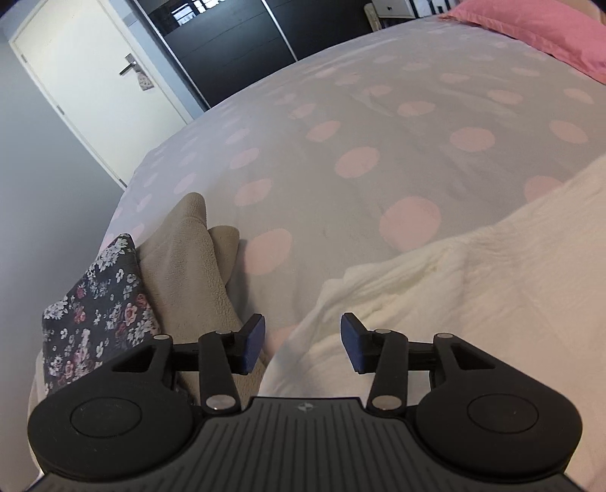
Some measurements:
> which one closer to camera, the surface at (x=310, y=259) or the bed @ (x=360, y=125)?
The surface at (x=310, y=259)
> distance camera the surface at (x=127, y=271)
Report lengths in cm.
~28.3 centimetres
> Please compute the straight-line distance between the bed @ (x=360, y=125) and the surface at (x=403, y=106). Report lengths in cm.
~9.7 centimetres
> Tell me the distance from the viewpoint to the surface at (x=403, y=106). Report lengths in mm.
~459 millimetres
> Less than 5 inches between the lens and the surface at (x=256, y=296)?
Nope
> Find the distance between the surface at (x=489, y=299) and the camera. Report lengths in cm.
~17.9 centimetres
